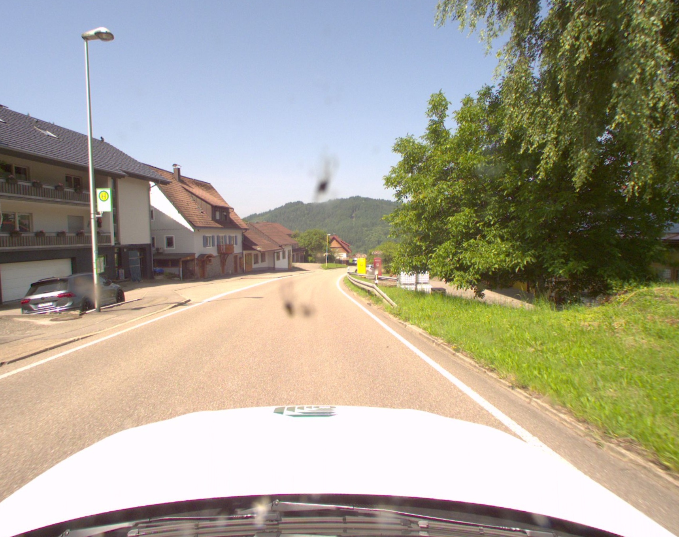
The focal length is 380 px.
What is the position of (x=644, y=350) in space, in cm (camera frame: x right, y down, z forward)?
(388, 104, 543)

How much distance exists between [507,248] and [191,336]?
914 centimetres

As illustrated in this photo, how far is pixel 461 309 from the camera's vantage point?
388 inches

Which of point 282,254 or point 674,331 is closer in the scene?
point 674,331

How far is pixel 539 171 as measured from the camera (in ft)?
32.6

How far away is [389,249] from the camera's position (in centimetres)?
7217

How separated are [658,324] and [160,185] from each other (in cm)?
3941

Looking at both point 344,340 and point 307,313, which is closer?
point 344,340

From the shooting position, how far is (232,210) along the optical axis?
5187 cm

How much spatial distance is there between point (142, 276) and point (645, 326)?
1315 inches

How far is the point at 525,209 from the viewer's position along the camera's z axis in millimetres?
11967

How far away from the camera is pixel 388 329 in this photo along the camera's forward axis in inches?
360

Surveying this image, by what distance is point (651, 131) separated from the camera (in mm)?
7178

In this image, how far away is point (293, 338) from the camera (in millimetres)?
7753

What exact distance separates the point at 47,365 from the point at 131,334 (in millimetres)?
2466

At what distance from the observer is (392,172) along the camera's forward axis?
560 inches

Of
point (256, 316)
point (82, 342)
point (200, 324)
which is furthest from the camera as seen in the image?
point (256, 316)

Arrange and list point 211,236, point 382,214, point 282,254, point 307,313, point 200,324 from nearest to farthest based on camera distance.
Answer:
point 200,324
point 307,313
point 382,214
point 211,236
point 282,254

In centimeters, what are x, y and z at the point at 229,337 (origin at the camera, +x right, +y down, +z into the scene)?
(-231, 139, 770)

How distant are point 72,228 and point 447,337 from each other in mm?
26408

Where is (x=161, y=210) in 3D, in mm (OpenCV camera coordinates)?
(-18814, -6002, 38326)

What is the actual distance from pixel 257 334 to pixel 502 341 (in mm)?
4590

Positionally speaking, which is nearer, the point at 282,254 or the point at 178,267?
the point at 178,267
